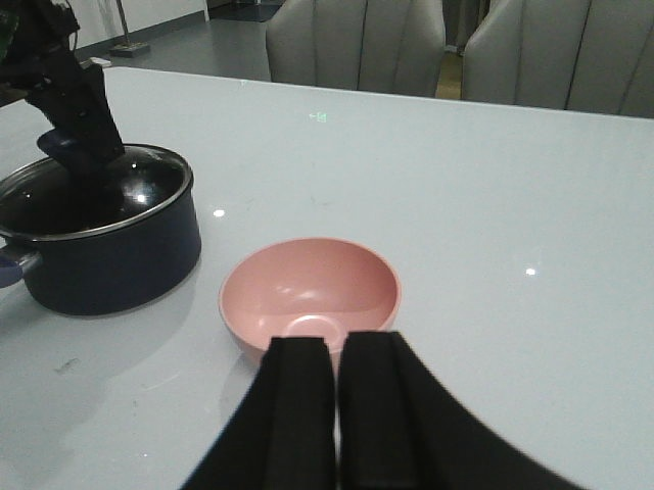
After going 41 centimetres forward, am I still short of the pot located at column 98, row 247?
no
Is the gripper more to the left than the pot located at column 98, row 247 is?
no
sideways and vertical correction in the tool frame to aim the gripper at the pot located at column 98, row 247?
left by 18.0 centimetres / down by 7.8 centimetres
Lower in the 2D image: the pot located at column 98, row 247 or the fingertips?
the fingertips
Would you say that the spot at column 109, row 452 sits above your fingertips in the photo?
no
